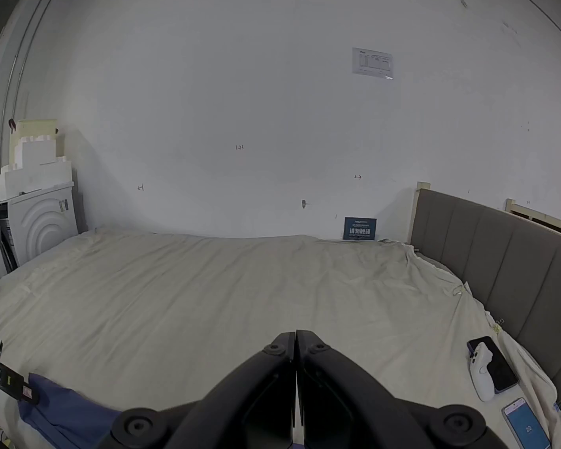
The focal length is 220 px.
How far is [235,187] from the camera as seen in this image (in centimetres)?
115.8

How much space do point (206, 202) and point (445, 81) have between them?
1.537m

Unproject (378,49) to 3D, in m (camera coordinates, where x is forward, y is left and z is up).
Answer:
(0.892, -0.499, 0.953)

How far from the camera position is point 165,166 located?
1161 millimetres

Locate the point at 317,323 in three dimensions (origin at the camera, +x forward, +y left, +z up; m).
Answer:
(0.508, -0.089, -0.242)

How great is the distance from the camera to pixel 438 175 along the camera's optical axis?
1.033 metres

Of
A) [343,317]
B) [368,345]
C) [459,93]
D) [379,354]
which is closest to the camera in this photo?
[379,354]

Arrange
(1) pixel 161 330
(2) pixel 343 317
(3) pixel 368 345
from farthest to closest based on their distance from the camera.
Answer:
(2) pixel 343 317 → (1) pixel 161 330 → (3) pixel 368 345

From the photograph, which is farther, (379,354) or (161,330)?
(161,330)

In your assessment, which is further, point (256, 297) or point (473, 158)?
point (473, 158)

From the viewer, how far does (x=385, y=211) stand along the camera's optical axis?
1118 millimetres

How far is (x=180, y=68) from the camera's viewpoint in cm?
100.9

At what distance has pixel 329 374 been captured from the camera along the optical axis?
65mm

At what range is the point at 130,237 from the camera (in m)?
1.081

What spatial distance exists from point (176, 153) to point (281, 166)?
0.596 meters

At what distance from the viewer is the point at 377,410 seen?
4.4cm

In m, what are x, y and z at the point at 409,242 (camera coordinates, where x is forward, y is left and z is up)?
(1.078, -0.695, -0.092)

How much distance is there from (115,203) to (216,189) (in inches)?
30.32

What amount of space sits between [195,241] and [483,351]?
1.167m

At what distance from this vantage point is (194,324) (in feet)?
1.616

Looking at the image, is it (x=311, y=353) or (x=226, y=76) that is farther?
(x=226, y=76)

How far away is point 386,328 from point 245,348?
0.336 metres

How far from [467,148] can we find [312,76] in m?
0.984
